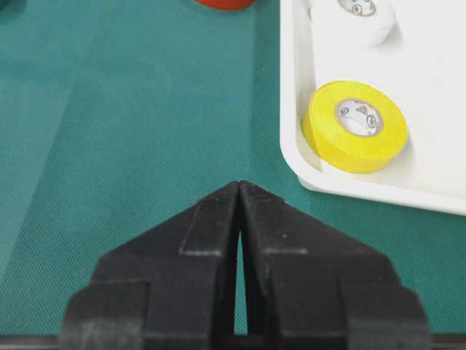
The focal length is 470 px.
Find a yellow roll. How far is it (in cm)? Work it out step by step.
Position in the image: (354, 126)
Edges: (310, 105), (400, 150)
Span in the image = √((400 - 310)² + (150 - 105)²) = 101 px
Actual span ≈ 7.0 cm
Depth = focal length · actual span / span in the image = 470 · 7.0 / 101 = 32.6 cm
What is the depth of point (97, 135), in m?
0.315
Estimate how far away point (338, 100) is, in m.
0.345
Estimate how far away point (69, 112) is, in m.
0.319
